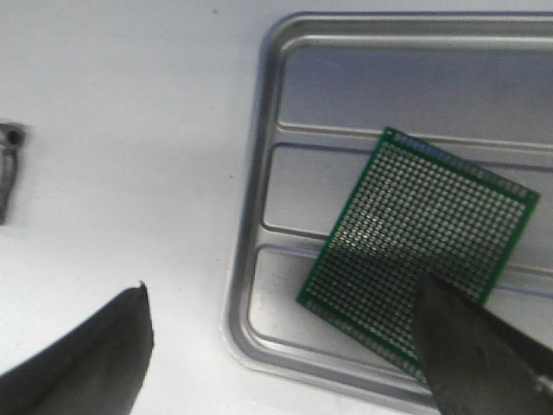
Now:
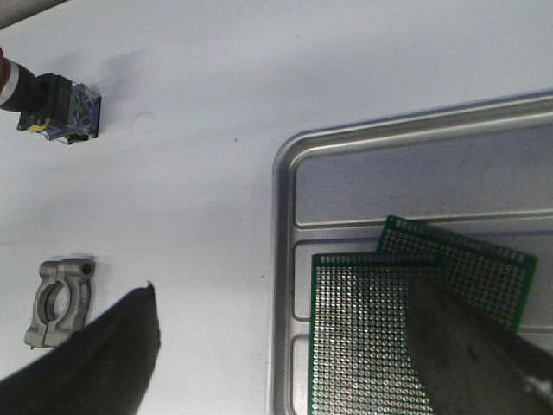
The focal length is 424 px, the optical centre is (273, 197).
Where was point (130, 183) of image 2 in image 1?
[75, 43]
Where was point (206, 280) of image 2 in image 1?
[163, 173]
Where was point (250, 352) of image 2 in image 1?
[206, 256]
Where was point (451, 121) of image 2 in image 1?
[479, 28]
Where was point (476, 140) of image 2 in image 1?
[502, 55]
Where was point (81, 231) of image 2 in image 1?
[8, 94]
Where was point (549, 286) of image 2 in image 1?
[543, 225]
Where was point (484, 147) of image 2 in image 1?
[509, 65]
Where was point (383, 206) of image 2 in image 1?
[382, 116]
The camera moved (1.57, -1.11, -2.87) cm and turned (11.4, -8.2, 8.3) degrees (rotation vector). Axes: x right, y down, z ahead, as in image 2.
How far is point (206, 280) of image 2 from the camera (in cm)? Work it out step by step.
Same point in image 1: (163, 173)
Lens distortion: small
With the camera's turn undone = (163, 173) rotated by (-11.4, 8.2, -8.3) degrees = (229, 269)
Disparity in x = 229 − 206 = 23 px
Pixels from centre = 229 − 273 = -44 px
Depth = (focal length × move right − pixels from centre × move ahead) / disparity = (424 × 1.57 − (-44) × (-2.87)) / 23 = (665.68 − 126.28) / 23 = 539.4 / 23 = 23.5 cm
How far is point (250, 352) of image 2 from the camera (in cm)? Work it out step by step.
Same point in image 1: (206, 256)
Lens distortion: small
With the camera's turn undone = (206, 256) rotated by (-11.4, 8.2, -8.3) degrees = (281, 349)
Disparity in x = 281 − 250 = 31 px
Pixels from centre = 281 − 273 = 8 px
Depth = (focal length × move right − pixels from centre × move ahead) / disparity = (424 × 1.57 − 8 × (-2.87)) / 31 = (665.68 − (-22.96)) / 31 = 688.64 / 31 = 22.2 cm
